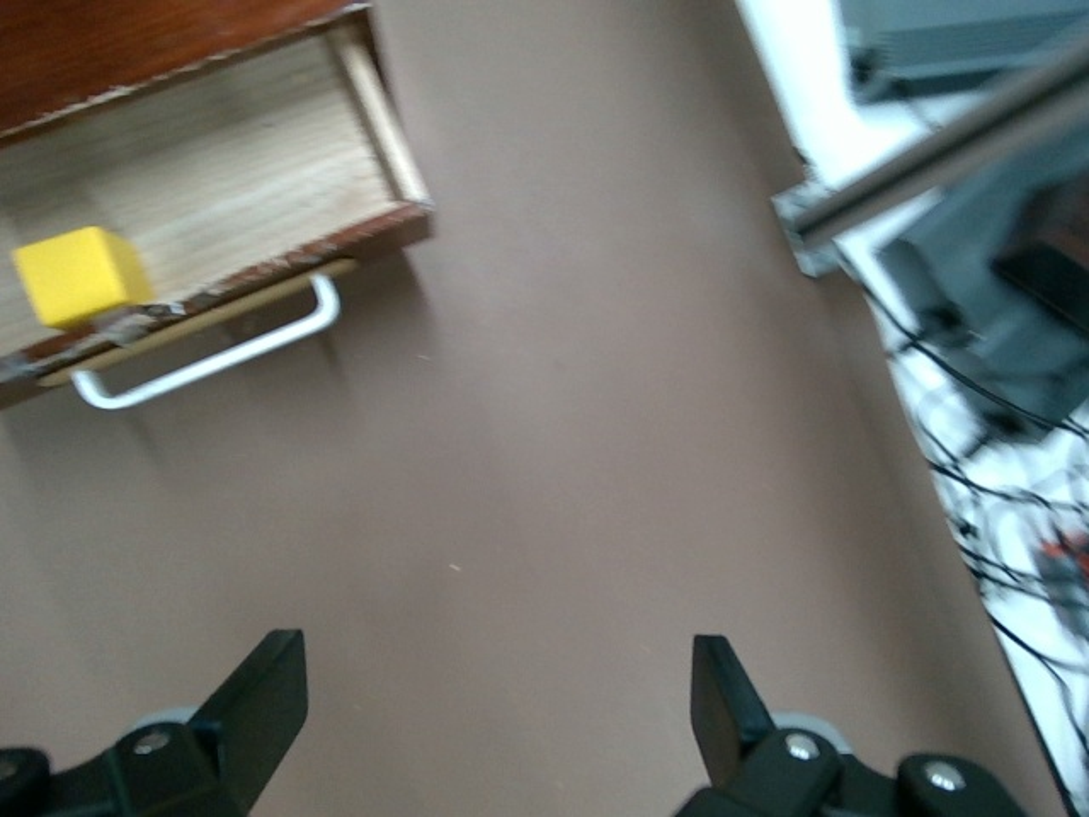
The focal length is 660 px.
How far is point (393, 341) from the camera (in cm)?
58.2
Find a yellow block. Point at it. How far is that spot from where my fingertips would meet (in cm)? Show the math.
Where the fingertips would meet: at (505, 651), depth ≈ 16.4 cm
Yellow block: at (80, 273), depth ≈ 39.5 cm
Forward = object depth − fingertip depth = 39.5 − 16.4 = 23.1 cm
Right of the fingertips ≈ -27.2 cm
Down from the fingertips ≈ -14.3 cm
Total distance = √(forward² + right² + down²) = √(23.1² + (-27.2)² + (-14.3)²) = 38.4 cm
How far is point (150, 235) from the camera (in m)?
0.446
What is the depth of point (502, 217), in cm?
59.6
